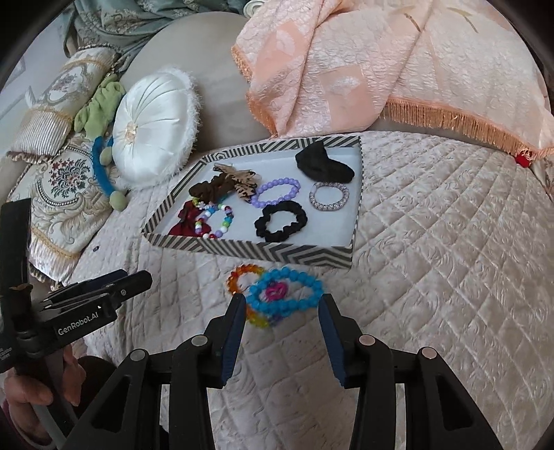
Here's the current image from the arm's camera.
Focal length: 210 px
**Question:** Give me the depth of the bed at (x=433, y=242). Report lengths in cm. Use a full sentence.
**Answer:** The camera is separated from the bed at (x=433, y=242) by 18.8 centimetres.

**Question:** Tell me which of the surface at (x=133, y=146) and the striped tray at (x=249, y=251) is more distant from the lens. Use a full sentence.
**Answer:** Of the surface at (x=133, y=146) and the striped tray at (x=249, y=251), the one with the larger depth is the surface at (x=133, y=146).

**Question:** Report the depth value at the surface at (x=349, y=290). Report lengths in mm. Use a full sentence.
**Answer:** Seen from the camera, the surface at (x=349, y=290) lies at a depth of 188 millimetres.

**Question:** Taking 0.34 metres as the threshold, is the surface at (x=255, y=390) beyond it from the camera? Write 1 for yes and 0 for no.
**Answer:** 0

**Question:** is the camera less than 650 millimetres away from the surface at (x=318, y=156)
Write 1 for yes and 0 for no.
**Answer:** 1

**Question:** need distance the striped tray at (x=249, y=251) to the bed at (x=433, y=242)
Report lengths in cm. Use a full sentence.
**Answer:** In the real scene, the striped tray at (x=249, y=251) and the bed at (x=433, y=242) are separated by 20.4 centimetres, point to point.

